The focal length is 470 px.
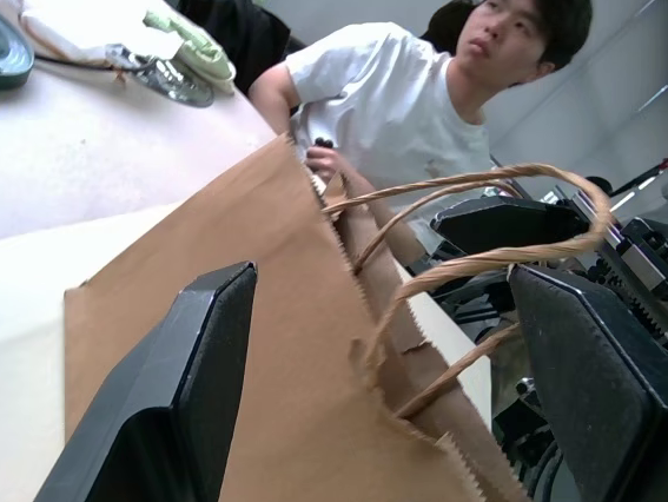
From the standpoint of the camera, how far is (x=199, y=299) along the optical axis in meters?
0.080

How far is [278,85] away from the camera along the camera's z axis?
0.888 m

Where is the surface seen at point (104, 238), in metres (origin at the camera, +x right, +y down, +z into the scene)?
(-0.147, -0.008, 0.300)

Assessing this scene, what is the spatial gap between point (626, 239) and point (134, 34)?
0.468m

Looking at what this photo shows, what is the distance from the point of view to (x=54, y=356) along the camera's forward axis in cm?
22.3

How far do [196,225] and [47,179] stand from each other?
0.503ft

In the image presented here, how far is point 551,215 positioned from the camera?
0.189 metres

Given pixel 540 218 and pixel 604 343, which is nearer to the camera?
pixel 604 343

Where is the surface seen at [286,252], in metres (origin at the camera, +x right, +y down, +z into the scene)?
(-0.017, 0.000, 0.170)

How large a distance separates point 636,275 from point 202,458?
150 millimetres

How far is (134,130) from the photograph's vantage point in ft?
1.364

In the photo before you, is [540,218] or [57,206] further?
[57,206]

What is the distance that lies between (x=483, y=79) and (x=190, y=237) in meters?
0.812

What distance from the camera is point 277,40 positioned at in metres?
0.970

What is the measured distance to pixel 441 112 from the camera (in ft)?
2.967

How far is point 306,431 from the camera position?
128 mm

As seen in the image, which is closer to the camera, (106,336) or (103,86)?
(106,336)
